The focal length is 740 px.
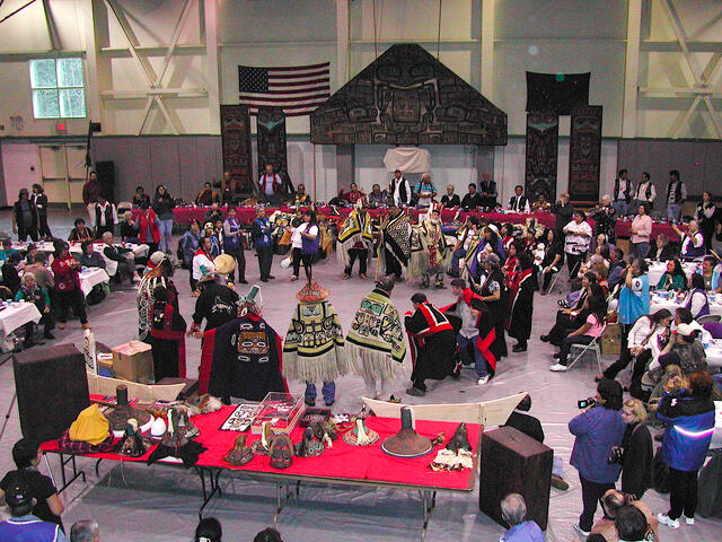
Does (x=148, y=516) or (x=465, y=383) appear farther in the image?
(x=465, y=383)

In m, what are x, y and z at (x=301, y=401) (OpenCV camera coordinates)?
(-0.48, 1.06, 6.04)

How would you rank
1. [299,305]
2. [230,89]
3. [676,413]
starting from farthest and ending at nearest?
[230,89], [299,305], [676,413]

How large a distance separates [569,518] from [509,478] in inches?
28.9

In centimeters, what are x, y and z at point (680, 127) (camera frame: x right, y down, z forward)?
(787, -354, 1822)

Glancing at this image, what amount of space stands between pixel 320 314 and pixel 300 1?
47.9 feet

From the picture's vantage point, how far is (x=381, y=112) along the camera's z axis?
18406 mm

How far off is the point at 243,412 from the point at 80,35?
17916 mm

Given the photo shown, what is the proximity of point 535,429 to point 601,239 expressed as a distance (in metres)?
5.79

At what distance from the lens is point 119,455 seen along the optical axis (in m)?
5.41

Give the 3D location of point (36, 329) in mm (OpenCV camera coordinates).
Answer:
(-4456, 798, 10172)

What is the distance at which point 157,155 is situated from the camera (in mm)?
20391

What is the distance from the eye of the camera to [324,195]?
20.0 meters

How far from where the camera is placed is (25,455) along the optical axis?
436cm

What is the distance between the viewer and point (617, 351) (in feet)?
27.0

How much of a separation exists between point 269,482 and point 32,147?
19.0 meters

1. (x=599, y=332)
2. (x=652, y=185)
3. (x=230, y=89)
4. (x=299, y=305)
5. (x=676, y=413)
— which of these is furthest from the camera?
(x=230, y=89)

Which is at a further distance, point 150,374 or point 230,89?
point 230,89

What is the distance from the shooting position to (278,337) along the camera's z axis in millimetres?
6965

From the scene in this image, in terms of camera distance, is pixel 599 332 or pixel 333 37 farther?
pixel 333 37

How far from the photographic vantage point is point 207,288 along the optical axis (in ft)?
25.1

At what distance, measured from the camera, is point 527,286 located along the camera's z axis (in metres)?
8.80

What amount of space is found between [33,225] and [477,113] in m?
10.5
